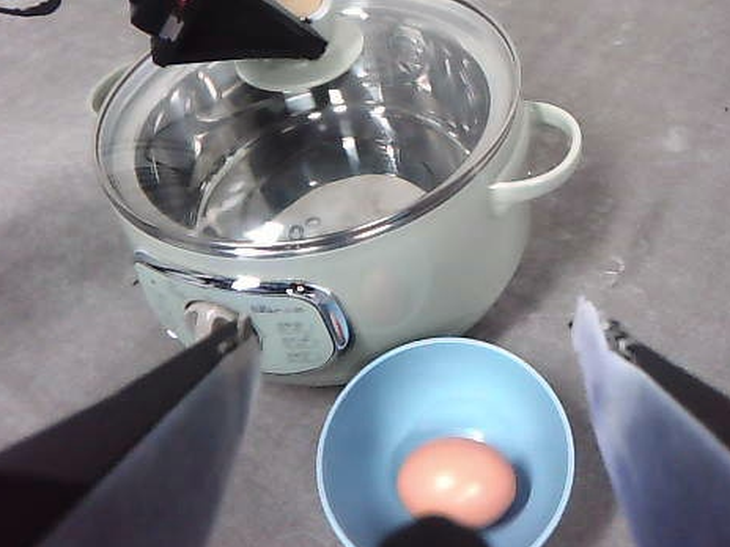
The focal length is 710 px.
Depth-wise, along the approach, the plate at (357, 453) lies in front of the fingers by 17.2 centimetres.
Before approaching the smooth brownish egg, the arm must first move 1.7 centimetres right and 17.8 centimetres down.
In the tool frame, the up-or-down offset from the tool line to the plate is 17.8 centimetres down.
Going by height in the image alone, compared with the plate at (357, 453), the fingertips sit higher.
